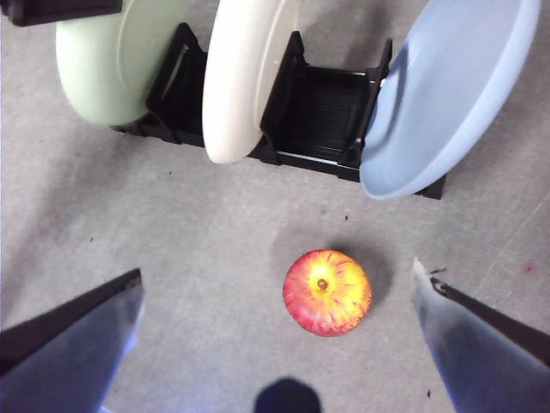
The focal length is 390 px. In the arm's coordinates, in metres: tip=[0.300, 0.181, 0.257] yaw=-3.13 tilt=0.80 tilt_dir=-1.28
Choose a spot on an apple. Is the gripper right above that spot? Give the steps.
Apple: at (326, 292)
Going straight down, the gripper lands at: (351, 332)
Error right in the picture ≈ -0.012 m
Error up in the picture ≈ 0.026 m
Picture right, in the arm's axes = (cos(yaw), sin(yaw)) = (cos(-3.13), sin(-3.13)) = (-1.000, -0.012)
Picture up, in the arm's axes = (-sin(yaw), cos(yaw)) = (0.012, -1.000)
Move = error right × picture right + error up × picture up = -0.012 × (-1.000, -0.012) + 0.026 × (0.012, -1.000) = (0.012, -0.026) m
Goal = tip + move = (0.300, 0.181) + (0.012, -0.026) = (0.312, 0.155) m
Distance to move = √(0.012² + (-0.026)²) = 0.029 m
Lined up (within 0.02 m)? 0.029 ≥ 0.02, so no
